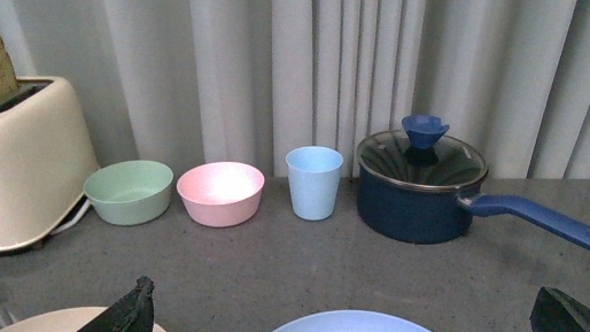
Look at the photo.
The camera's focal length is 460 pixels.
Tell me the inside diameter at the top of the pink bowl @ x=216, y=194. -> 107 mm
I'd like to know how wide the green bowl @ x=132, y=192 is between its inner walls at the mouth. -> 106 mm
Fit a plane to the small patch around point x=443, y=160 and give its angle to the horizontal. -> 2 deg
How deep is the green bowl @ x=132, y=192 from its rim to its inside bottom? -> 35 mm
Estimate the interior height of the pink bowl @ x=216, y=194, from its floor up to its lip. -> 37 mm
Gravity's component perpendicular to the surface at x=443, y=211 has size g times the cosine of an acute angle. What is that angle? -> 85 deg
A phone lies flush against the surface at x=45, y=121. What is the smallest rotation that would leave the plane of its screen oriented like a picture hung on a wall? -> 5 deg
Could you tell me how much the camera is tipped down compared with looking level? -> 27 deg
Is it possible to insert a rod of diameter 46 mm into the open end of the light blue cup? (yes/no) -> yes
